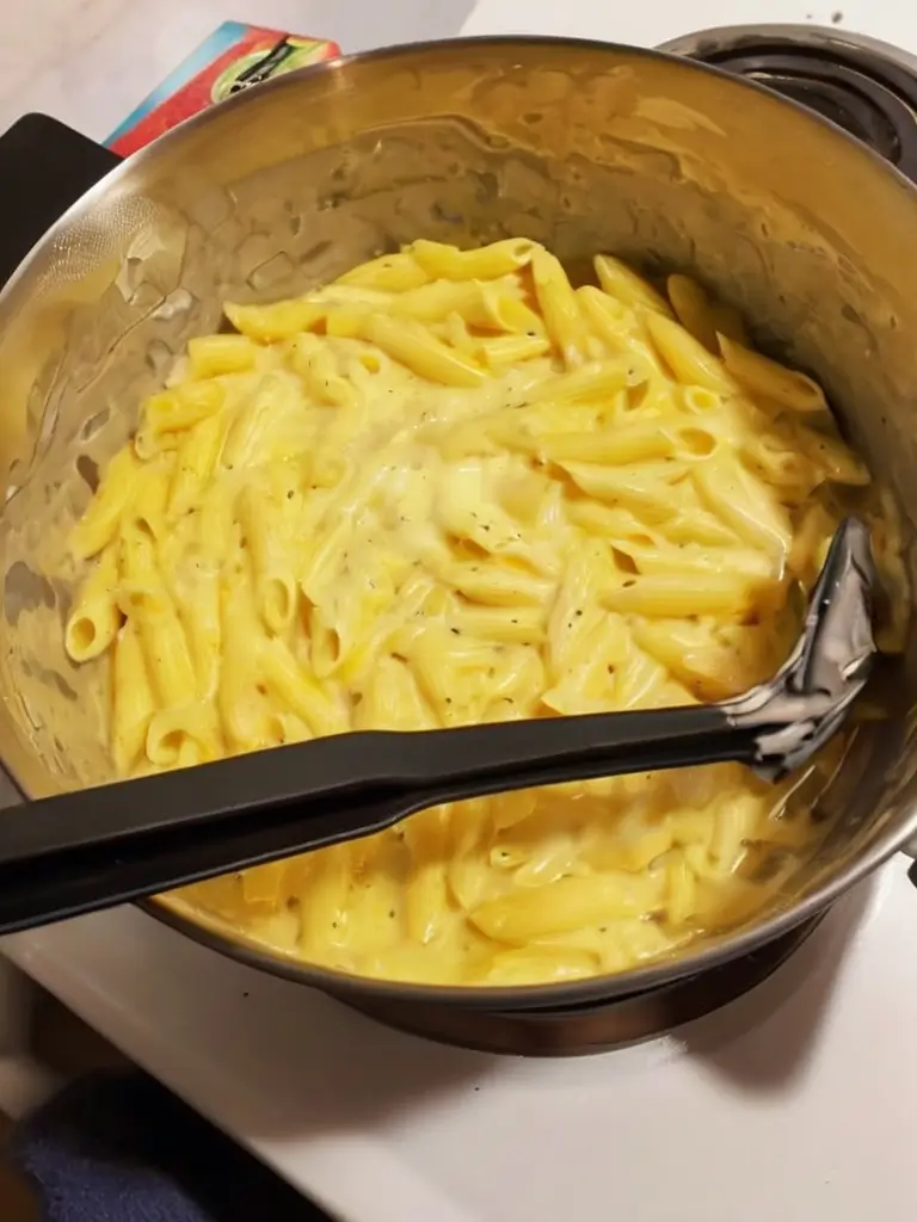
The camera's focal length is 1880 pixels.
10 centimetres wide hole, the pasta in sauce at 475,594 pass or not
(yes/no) No.
